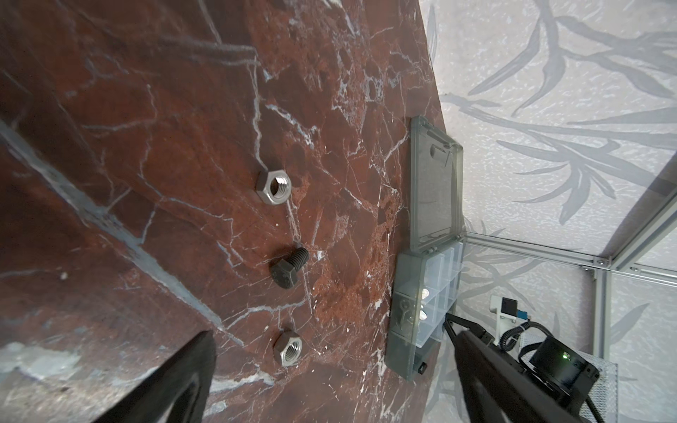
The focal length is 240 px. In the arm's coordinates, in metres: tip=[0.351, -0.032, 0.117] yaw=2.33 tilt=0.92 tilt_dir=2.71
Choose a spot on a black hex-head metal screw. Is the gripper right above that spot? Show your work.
Black hex-head metal screw: at (283, 270)
Spot straight below the gripper: (210, 273)
Offset right in the image: about 0.047 m
Offset up in the image: about -0.009 m
Image right, in the arm's axes = (cos(yaw), sin(yaw)) = (cos(2.33), sin(2.33)) = (-0.688, 0.725)
Image up, in the arm's axes = (-sin(yaw), cos(yaw)) = (-0.725, -0.688)
Move = offset right * image right + offset up * image up = 0.047 * (-0.688, 0.725) + (-0.009) * (-0.725, -0.688) = (-0.026, 0.040) m
Target = tip + move = (0.351, -0.032) + (-0.026, 0.040) = (0.325, 0.008) m
Length of the move = sqrt((-0.026)^2 + 0.040^2) = 0.048 m
Lined up (within 0.02 m)? 0.048 >= 0.02, so no
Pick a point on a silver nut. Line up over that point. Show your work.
Silver nut: at (273, 184)
Spot straight below the gripper: (210, 273)
Offset right in the image: about 0.048 m
Offset up in the image: about 0.054 m
Image right, in the arm's axes = (cos(yaw), sin(yaw)) = (cos(2.33), sin(2.33)) = (-0.688, 0.725)
Image up, in the arm's axes = (-sin(yaw), cos(yaw)) = (-0.725, -0.688)
Move = offset right * image right + offset up * image up = 0.048 * (-0.688, 0.725) + 0.054 * (-0.725, -0.688) = (-0.072, -0.002) m
Target = tip + move = (0.351, -0.032) + (-0.072, -0.002) = (0.279, -0.034) m
Length of the move = sqrt((-0.072)^2 + (-0.002)^2) = 0.072 m
Lined up already (within 0.02 m)? 0.072 >= 0.02, so no
